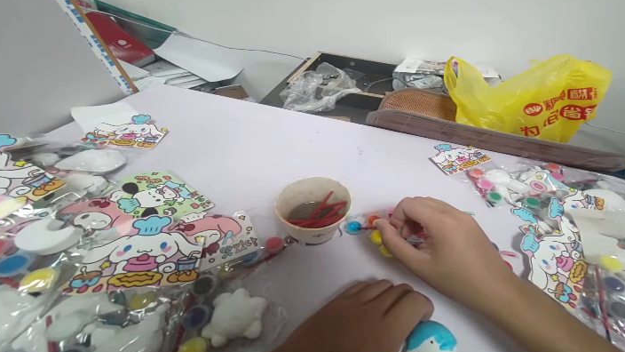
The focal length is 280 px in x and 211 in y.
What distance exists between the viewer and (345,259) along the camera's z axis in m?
0.34

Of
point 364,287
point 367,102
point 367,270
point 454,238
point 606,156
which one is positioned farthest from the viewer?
point 367,102

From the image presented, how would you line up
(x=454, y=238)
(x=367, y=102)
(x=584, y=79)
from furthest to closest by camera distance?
(x=367, y=102), (x=584, y=79), (x=454, y=238)

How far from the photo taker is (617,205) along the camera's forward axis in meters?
0.34

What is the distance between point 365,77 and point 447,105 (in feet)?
1.15

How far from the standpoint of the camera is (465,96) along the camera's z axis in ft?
1.72

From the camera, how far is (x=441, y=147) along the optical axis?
0.45 metres

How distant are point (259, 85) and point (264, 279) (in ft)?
3.63

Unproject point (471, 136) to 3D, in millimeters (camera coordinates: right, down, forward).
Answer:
(264, -81, 425)

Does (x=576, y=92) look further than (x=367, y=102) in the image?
No

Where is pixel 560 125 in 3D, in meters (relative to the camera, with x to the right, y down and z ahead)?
(0.556, -0.136, 0.528)

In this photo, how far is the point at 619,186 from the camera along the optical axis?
1.238 feet

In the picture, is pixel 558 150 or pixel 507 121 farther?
pixel 507 121

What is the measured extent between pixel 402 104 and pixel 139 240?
0.58 m

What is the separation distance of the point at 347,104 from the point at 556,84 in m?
0.46

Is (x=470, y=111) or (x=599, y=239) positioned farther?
(x=470, y=111)

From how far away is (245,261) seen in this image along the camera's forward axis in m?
0.32

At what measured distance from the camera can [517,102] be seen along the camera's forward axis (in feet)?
1.55

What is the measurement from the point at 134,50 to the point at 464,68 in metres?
1.11

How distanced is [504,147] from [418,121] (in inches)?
6.35

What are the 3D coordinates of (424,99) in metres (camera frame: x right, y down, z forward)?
(0.277, -0.244, 0.629)

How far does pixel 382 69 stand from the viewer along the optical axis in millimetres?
859

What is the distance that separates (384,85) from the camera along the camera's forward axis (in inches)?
31.68
